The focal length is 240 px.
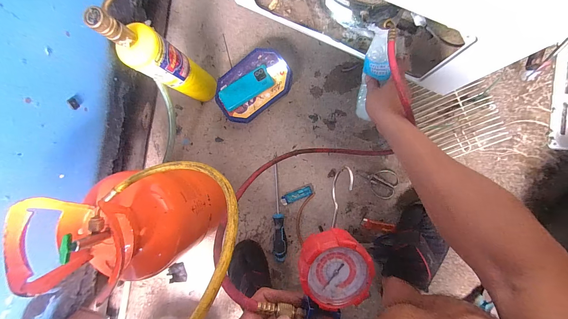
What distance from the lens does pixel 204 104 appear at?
653mm

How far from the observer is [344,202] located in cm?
60.6

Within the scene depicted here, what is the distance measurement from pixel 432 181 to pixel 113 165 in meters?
0.61

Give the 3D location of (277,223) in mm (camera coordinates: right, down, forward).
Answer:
(-15, 160, 614)

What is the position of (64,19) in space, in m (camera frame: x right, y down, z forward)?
(-0.343, -0.219, 0.382)

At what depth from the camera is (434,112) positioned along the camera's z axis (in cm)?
57.1

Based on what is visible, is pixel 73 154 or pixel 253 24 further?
pixel 253 24

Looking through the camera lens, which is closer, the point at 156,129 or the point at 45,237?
the point at 45,237

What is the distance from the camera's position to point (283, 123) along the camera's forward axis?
62.5 cm

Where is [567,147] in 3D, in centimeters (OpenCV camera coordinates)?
(61.7, -2.6, 53.4)

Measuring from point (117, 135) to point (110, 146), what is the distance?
27 mm

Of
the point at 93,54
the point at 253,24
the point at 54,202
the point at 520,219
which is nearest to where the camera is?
the point at 520,219

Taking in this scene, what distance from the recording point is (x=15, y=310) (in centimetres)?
40.3

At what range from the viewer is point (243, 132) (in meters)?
0.64

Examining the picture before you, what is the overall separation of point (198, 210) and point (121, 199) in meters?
0.13

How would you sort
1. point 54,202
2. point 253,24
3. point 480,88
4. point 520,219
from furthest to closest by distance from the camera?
point 253,24 > point 480,88 > point 54,202 > point 520,219

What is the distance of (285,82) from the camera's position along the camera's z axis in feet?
1.83

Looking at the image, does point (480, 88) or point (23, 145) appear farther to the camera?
point (480, 88)

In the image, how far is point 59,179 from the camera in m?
0.43

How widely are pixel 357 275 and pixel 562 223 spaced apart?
23.55 inches

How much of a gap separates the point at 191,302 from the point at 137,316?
0.588 feet

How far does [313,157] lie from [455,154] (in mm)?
326

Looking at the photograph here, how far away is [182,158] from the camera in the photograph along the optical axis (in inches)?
26.27
